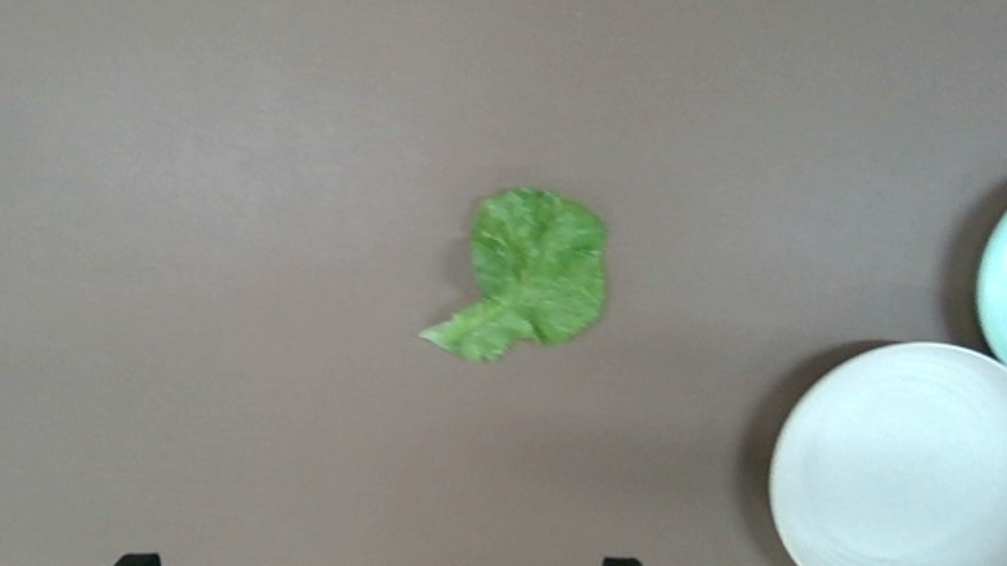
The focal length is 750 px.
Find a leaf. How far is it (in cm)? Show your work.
Pixel: (539, 244)
Edge pixels: (496, 357), (567, 199)
Apparent span = sqrt((567 - 496)^2 + (357 - 199)^2) = 173 px
Real span: about 14.1 cm
Distance from the camera = focal length * real span / apparent span = 750 * 14.1 / 173 = 61.1 cm
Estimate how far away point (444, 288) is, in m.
0.621
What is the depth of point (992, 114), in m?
0.583
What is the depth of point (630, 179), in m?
0.604
